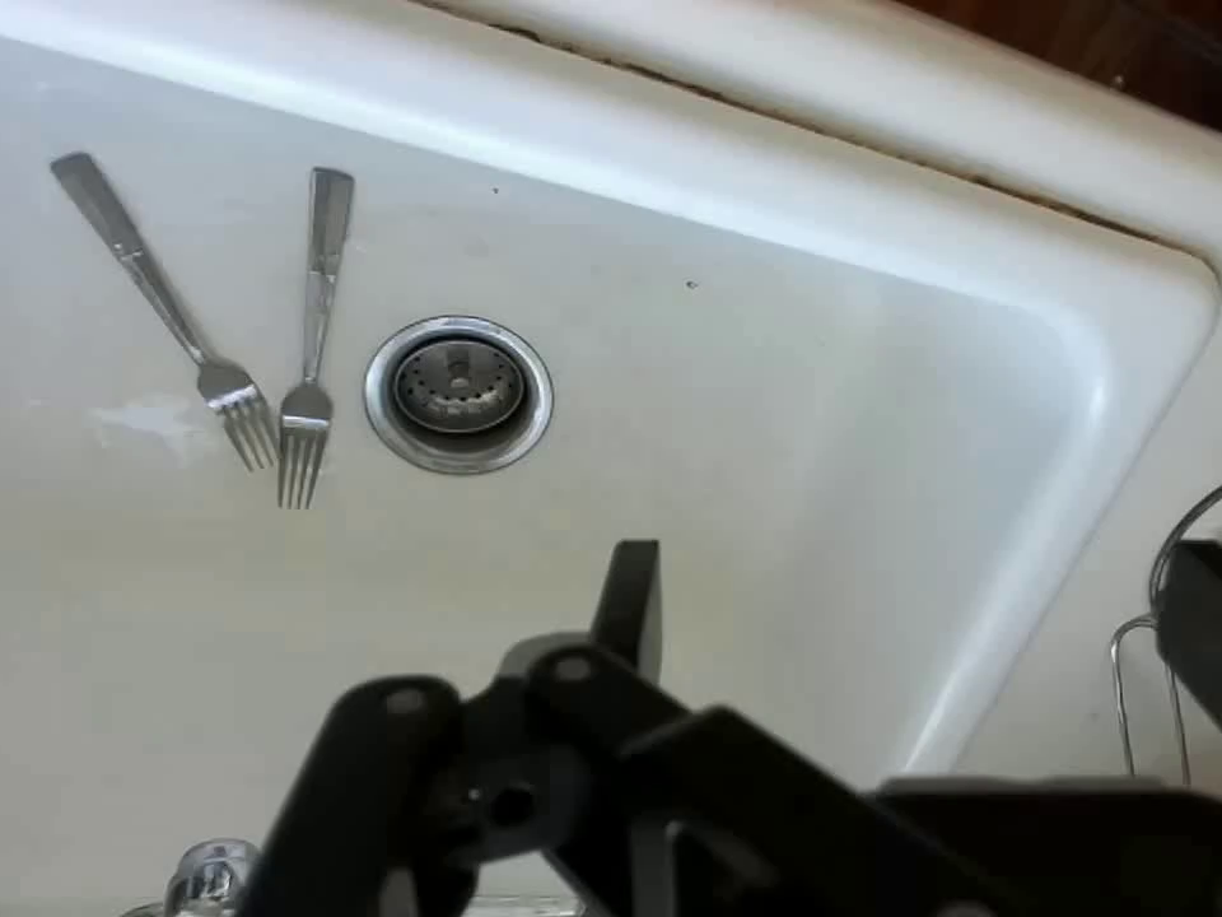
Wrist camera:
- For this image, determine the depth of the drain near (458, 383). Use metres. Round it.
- 0.59 metres
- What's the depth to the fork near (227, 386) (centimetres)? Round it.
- 54 centimetres
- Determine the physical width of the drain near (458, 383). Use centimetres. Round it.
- 11 centimetres
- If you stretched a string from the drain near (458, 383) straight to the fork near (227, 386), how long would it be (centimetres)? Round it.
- 13 centimetres
